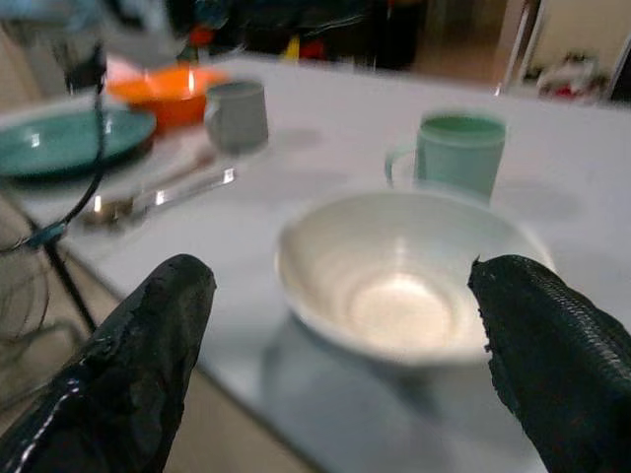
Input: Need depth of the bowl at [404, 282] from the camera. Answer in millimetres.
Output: Roughly 286 mm from the viewpoint.
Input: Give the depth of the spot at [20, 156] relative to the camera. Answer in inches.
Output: Looks like 20.7 in.
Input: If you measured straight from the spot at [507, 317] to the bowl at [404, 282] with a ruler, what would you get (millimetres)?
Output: 206 mm
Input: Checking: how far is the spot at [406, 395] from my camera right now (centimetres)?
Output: I'd say 22.2 cm.
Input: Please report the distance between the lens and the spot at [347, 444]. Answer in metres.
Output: Looks like 0.202 m.
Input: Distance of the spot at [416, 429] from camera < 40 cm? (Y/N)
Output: Y
